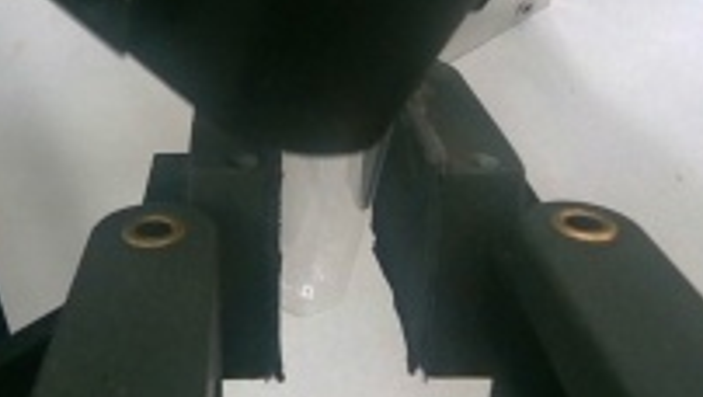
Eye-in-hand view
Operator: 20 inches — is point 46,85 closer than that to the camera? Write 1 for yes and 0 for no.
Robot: 1
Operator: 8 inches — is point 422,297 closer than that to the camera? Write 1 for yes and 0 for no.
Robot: 1
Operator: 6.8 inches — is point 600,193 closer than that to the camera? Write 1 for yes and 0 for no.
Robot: 0
